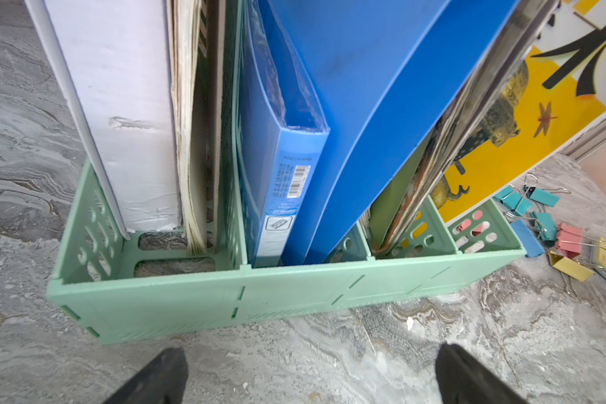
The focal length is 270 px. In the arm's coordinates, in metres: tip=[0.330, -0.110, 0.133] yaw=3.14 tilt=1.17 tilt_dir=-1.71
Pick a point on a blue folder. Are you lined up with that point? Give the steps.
Blue folder: pixel (393, 39)
Spot straight below the gripper: (256, 394)
Gap right in the image: about 0.001 m
Gap up in the image: about 0.065 m
Image right, in the arm's axes = (cos(yaw), sin(yaw)) = (cos(3.14), sin(3.14)) = (-1.000, 0.002)
Image up, in the arm's axes = (-sin(yaw), cos(yaw)) = (-0.002, -1.000)
Move = gap right * image right + gap up * image up = 0.001 * (-1.000, 0.002) + 0.065 * (-0.002, -1.000) = (-0.001, -0.065) m
Target = tip + move = (0.330, -0.110) + (-0.001, -0.065) = (0.329, -0.175) m
Length of the move = sqrt((-0.001)^2 + (-0.065)^2) = 0.065 m
Lined up (within 0.02 m)? 0.065 >= 0.02, so no
